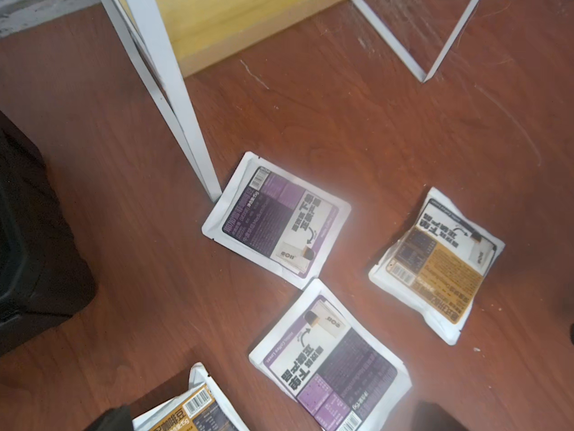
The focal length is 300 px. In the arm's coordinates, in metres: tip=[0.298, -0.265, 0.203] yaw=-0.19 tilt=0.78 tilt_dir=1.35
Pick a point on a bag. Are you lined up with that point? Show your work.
Bag: pixel (318, 355)
Where the gripper would land if lowered vertically: (270, 372)
Offset right in the image ≈ 0.043 m
Offset up in the image ≈ 0.013 m
Image right, in the arm's axes = (cos(yaw), sin(yaw)) = (cos(-0.19), sin(-0.19)) = (0.982, -0.189)
Image up, in the arm's axes = (-sin(yaw), cos(yaw)) = (0.189, 0.982)
Move = offset right × image right + offset up × image up = 0.043 × (0.982, -0.189) + 0.013 × (0.189, 0.982) = (0.045, 0.005) m
Goal = tip + move = (0.298, -0.265) + (0.045, 0.005) = (0.343, -0.260) m
Length of the move = √(0.045² + 0.005²) = 0.045 m
Lined up (within 0.02 m)? 0.045 ≥ 0.02, so no
